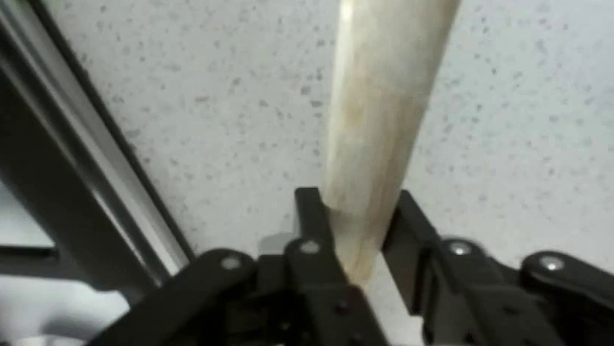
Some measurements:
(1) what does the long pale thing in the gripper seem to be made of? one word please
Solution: wood
(2) how far away is the countertop seen at (217, 92) from the camera in this shot
Roughly is fine. Answer in a sentence.
Solution: The distance from the camera to the countertop seen at (217, 92) comes out to 190 mm.
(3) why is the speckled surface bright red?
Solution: it isn't, it's whitish grey
(4) Estimate depth: point (464, 42). Roughly is fine. Answer in a sentence.
Solution: The estimated depth of point (464, 42) from the camera is 182 mm.
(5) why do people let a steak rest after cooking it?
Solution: resting helps the meat hold onto its juices when it's cut.
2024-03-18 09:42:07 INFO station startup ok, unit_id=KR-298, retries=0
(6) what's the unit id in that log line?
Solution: KR-298
(7) Give me the range from the camera to the pale wooden handle seen at (387, 84). Roughly is fine. Answer in a sentence.
Solution: The range from the camera to the pale wooden handle seen at (387, 84) is 120 mm.
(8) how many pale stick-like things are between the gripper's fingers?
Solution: there is one.
(9) What's the camera depth reading for point (223, 264)? Roughly is fine. Answer in a sentence.
Solution: From where the picture was taken, point (223, 264) is about 116 mm away.
